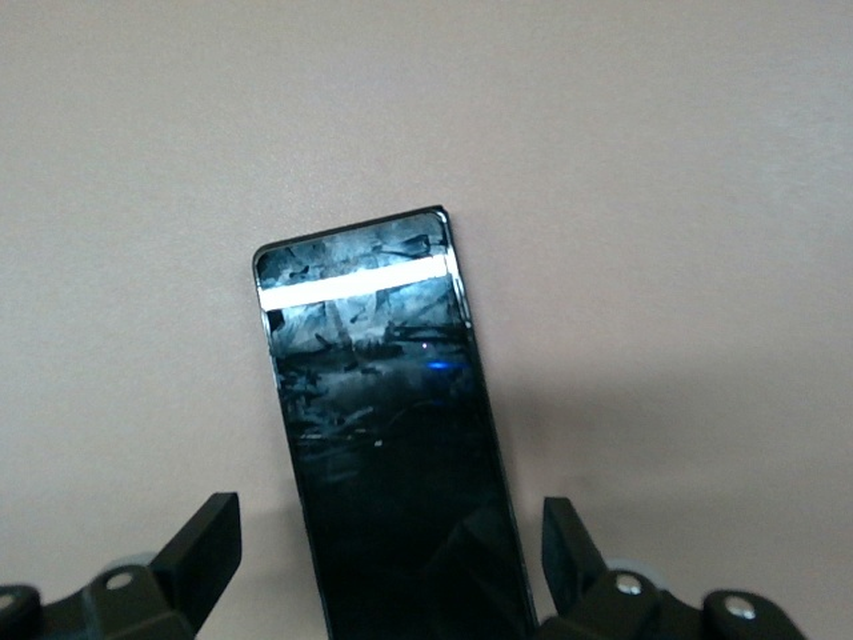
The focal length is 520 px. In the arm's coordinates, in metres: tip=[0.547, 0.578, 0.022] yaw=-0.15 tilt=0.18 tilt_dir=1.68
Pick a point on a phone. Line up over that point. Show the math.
Phone: pixel (387, 427)
Spot straight below the gripper: (398, 501)
Error right in the image ≈ -0.004 m
Error up in the image ≈ 0.025 m
Image right, in the arm's axes = (cos(yaw), sin(yaw)) = (cos(-0.15), sin(-0.15)) = (0.989, -0.149)
Image up, in the arm's axes = (-sin(yaw), cos(yaw)) = (0.149, 0.989)
Move = error right * image right + error up * image up = -0.004 * (0.989, -0.149) + 0.025 * (0.149, 0.989) = (0.000, 0.025) m
Target = tip + move = (0.547, 0.578) + (0.000, 0.025) = (0.547, 0.603) m
Length of the move = sqrt(0.000^2 + 0.025^2) = 0.025 m
Lined up before moving (within 0.02 m)? 0.025 >= 0.02, so no
